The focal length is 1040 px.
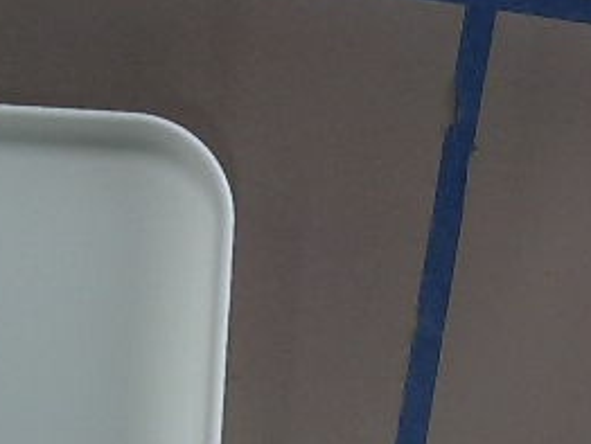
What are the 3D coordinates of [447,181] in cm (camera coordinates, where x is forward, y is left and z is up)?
(35.1, -5.1, 1.3)

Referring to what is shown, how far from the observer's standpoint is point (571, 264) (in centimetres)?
35.2

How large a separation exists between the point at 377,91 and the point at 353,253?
0.179 feet

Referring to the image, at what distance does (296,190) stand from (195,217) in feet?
0.115

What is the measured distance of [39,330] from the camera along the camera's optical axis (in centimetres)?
34.6

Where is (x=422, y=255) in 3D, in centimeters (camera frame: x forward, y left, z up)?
(35.0, -4.3, -1.1)

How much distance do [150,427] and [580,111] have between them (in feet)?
0.586

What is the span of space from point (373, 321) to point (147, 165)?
0.299 feet

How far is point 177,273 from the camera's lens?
34.6cm

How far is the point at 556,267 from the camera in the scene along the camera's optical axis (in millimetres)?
352

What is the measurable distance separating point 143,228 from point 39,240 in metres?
0.035

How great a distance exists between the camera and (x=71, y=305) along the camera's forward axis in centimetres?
34.6

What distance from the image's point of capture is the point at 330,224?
35.0 centimetres

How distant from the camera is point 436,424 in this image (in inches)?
13.80

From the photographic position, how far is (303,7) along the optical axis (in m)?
0.350

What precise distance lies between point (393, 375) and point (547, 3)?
0.134 metres

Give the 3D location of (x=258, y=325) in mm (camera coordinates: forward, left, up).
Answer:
(349, 13, -35)

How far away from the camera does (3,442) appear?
345mm
